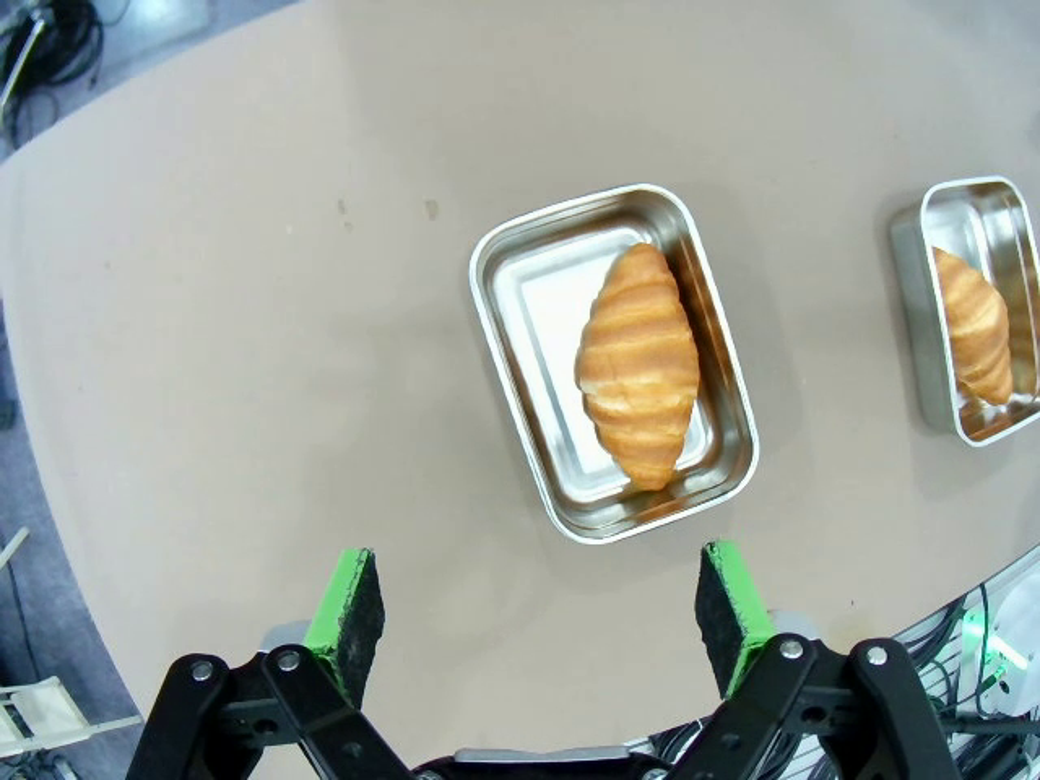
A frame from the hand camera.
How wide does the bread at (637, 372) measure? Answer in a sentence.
The span of the bread at (637, 372) from edge to edge is 68 millimetres.

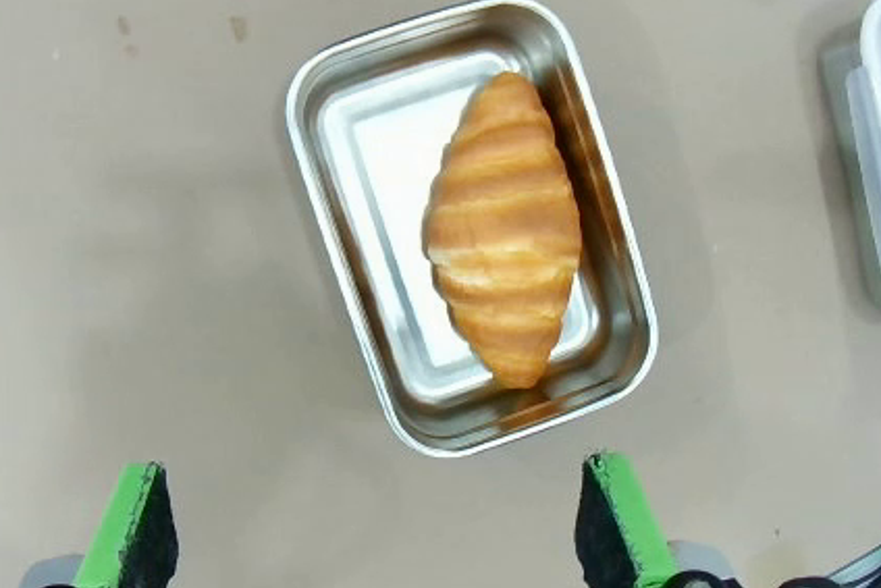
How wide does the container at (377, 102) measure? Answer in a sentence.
The span of the container at (377, 102) from edge to edge is 133 millimetres.

